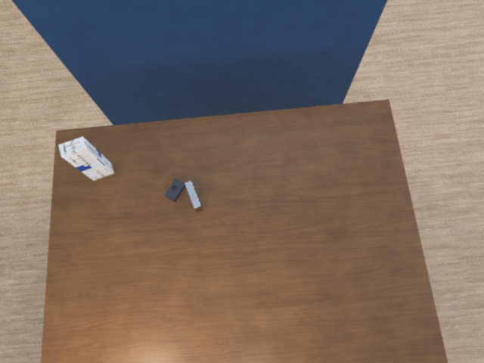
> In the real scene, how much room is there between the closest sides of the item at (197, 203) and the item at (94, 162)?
23.2 cm.
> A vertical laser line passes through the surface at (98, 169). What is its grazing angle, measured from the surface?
0°.
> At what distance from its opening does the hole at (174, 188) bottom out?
0.7 cm.
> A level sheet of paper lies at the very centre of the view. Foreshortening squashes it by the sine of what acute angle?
73°.
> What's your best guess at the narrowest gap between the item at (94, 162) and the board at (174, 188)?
17.7 cm.
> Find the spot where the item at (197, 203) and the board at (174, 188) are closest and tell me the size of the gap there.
1.0 cm.
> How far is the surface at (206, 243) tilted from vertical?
90°.
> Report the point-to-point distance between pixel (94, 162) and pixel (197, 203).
30.3 cm.
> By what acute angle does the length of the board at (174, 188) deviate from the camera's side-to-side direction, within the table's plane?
60°.
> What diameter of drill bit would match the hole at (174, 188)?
1.8 cm.
